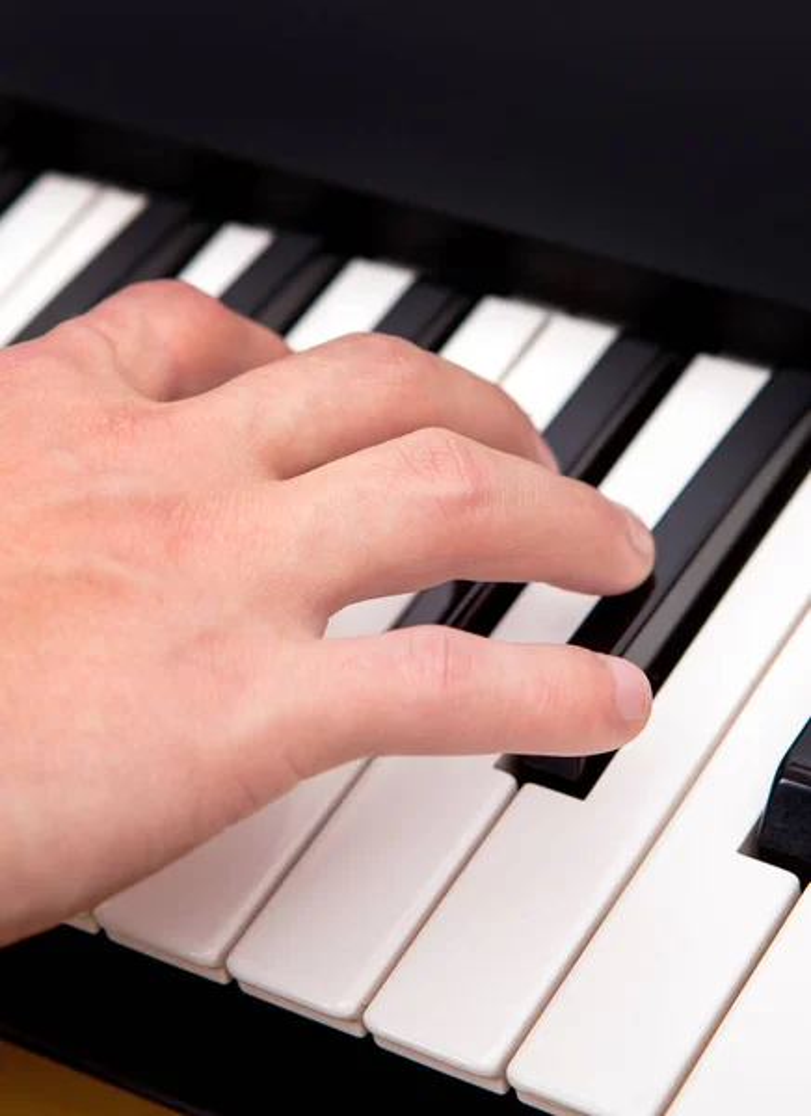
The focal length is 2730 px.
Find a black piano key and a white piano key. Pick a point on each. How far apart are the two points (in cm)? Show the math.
Black piano key: at (575, 456), depth ≈ 50.6 cm
White piano key: at (571, 834), depth ≈ 43.9 cm
Difference across the image ≈ 6.3 cm
Depth difference = 50.6 - 43.9 = 6.7 cm
Distance = √(difference across the image² + depth difference²) = √(6.3² + 6.7²) = 9.2 cm
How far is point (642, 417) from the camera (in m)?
0.517
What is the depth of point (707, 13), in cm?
47.9
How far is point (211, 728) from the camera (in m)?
0.408
